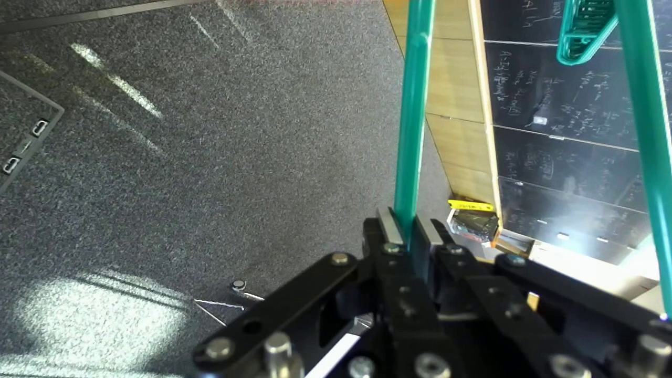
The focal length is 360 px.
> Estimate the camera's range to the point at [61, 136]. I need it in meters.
1.283 m.
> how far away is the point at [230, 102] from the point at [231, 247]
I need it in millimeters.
838 mm.
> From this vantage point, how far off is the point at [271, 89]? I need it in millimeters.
2021 mm.
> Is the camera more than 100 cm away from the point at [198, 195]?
Yes.
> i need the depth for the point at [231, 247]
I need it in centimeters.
211.2 cm.
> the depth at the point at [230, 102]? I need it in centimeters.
182.1 cm.
